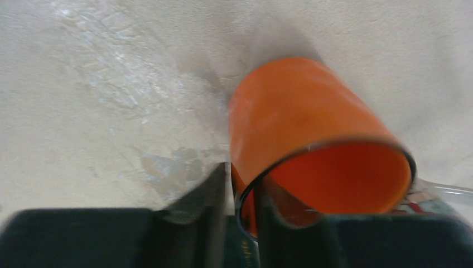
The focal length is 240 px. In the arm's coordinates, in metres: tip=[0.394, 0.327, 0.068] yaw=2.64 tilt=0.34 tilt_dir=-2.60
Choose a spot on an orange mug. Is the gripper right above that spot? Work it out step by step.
Orange mug: pixel (310, 139)
Going straight down, the gripper lands at: (237, 180)
Error right in the image ≈ 0.026 m
Error up in the image ≈ 0.045 m
Image right, in the arm's axes = (cos(yaw), sin(yaw)) = (cos(2.64), sin(2.64)) = (-0.877, 0.481)
Image up, in the arm's axes = (-sin(yaw), cos(yaw)) = (-0.481, -0.877)
Move = error right × image right + error up × image up = 0.026 × (-0.877, 0.481) + 0.045 × (-0.481, -0.877) = (-0.044, -0.027) m
Target = tip + move = (0.394, 0.327) + (-0.044, -0.027) = (0.350, 0.300) m
Length of the move = √((-0.044)² + (-0.027)²) = 0.052 m
Lined up (within 0.02 m)? 0.052 ≥ 0.02, so no
